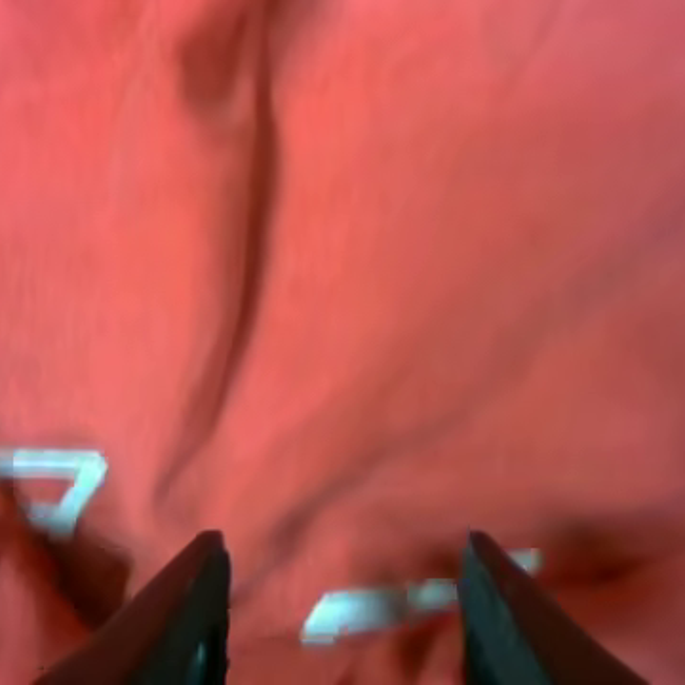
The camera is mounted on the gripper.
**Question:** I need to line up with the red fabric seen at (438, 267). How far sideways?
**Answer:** 2.0 cm to the right

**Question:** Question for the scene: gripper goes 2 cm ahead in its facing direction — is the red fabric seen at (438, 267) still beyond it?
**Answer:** yep

